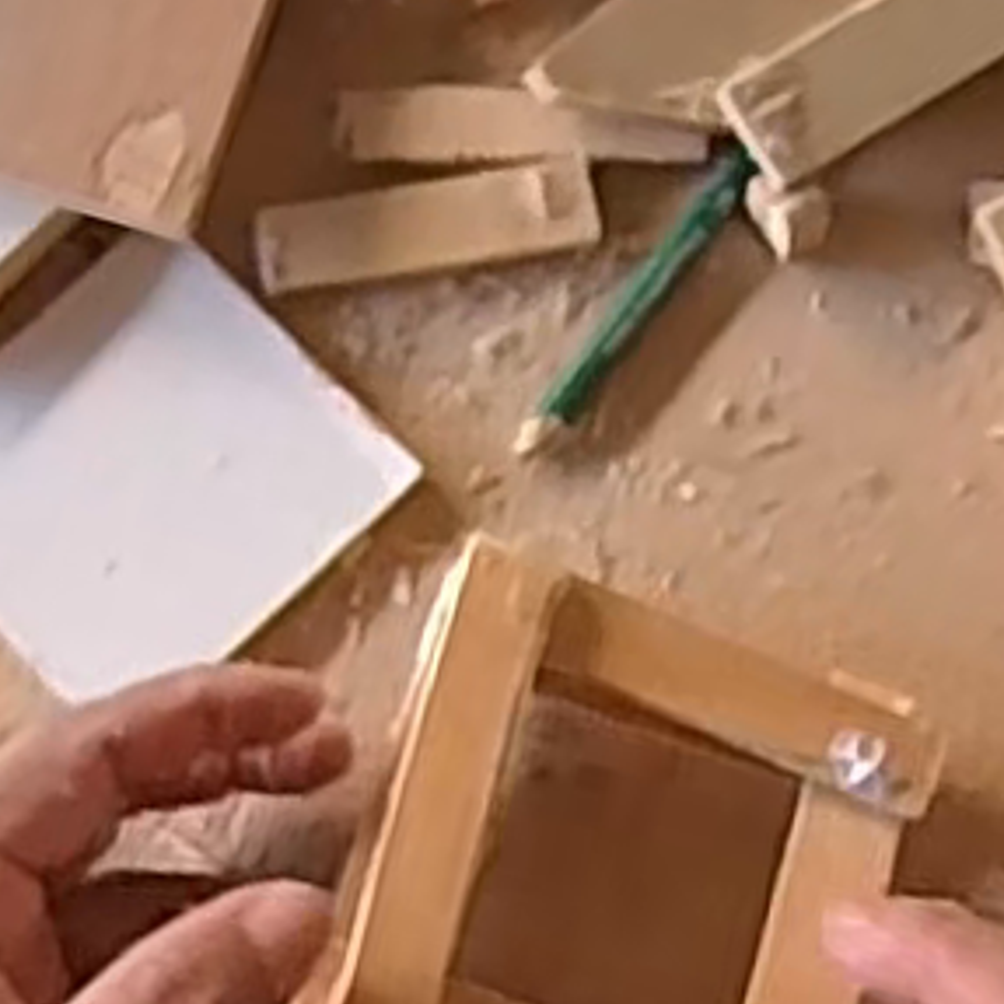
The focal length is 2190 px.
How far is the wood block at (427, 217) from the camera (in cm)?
45.7
